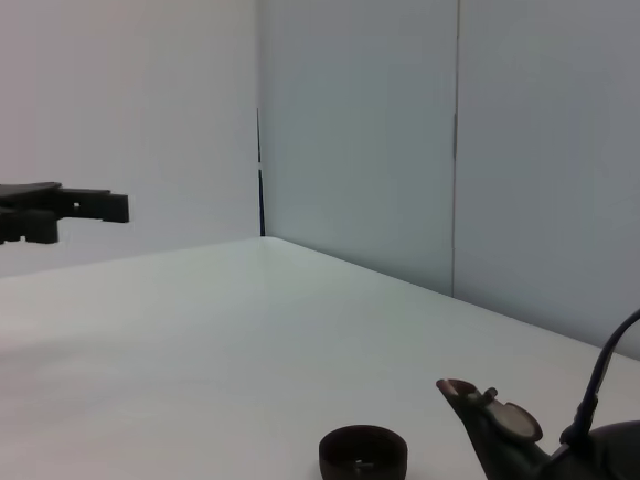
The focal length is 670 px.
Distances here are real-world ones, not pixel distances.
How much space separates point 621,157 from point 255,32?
57.4cm

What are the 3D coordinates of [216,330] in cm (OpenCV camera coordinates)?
(-9.8, 8.6, 64.1)

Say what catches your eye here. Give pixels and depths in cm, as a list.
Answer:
- spout [488,420]: 25.8 cm
- cup [363,457]: 40.4 cm

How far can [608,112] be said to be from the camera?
0.56m

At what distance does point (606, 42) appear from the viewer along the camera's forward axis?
552 mm

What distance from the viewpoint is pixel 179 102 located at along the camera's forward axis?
0.91 meters

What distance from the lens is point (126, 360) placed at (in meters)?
0.57

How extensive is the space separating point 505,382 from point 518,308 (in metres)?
0.16

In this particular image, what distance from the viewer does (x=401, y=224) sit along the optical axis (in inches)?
31.10

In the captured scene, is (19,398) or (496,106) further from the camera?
(496,106)

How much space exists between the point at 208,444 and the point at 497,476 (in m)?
0.24

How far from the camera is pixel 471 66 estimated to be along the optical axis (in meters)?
0.67

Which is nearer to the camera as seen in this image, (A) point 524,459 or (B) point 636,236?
(A) point 524,459

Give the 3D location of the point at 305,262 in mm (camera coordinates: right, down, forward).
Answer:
(-20, 29, 884)

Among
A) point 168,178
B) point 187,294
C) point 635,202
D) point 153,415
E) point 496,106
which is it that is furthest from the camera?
point 168,178

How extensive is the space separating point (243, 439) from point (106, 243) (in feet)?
1.71

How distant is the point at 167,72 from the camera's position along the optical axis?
2.930 ft

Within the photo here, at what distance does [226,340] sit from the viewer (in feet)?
2.02
